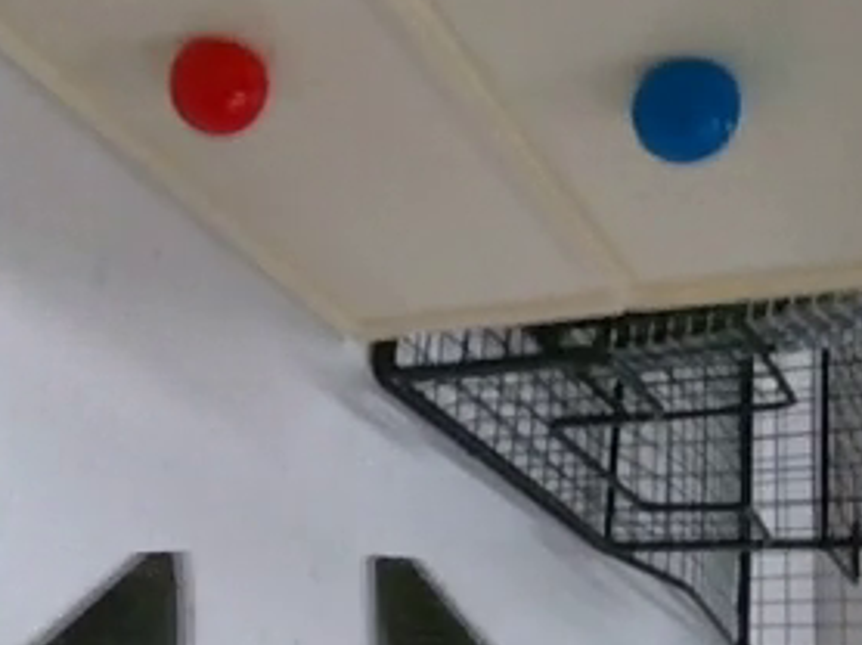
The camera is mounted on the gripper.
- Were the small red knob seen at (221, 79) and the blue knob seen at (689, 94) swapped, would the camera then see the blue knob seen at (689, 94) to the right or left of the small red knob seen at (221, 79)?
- left
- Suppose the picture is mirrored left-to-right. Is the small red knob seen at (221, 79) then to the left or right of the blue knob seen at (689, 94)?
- right
